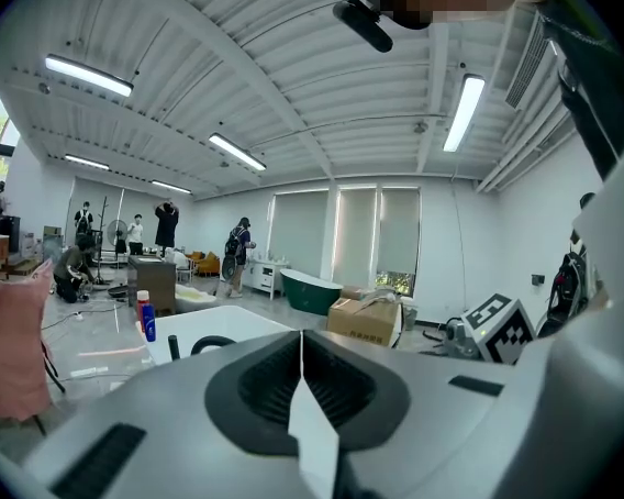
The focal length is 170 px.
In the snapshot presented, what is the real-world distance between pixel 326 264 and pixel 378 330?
198.3 cm

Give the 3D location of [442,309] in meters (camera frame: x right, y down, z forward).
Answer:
(2.392, 1.075, 2.539)

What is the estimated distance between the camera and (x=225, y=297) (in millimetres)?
2938

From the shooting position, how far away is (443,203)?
2648 mm

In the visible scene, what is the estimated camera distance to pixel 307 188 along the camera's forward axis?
12.367ft

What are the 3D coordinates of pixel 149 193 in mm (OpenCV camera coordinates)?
(-4701, -1670, 3475)

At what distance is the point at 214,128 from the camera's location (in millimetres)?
2061

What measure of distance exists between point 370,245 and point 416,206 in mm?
1200

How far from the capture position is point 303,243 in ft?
12.285

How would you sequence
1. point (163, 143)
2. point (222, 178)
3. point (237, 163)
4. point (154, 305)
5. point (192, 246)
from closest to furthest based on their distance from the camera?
point (154, 305), point (163, 143), point (237, 163), point (222, 178), point (192, 246)

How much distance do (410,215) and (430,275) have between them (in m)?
1.173

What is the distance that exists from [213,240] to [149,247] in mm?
2055

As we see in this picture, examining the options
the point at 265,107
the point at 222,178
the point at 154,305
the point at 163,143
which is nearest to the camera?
the point at 154,305

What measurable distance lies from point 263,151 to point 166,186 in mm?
2893

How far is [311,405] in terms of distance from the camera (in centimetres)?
49.9

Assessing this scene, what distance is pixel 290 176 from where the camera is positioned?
146.19 inches

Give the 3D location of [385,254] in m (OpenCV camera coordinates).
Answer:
(1.439, 0.094, 3.154)

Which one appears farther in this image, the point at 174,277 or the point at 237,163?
the point at 237,163

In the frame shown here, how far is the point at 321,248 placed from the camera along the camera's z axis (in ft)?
11.721

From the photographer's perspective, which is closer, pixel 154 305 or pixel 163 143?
pixel 154 305

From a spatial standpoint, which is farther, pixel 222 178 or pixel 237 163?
pixel 222 178

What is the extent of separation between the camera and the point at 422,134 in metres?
1.840

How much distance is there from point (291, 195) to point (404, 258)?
2893 mm
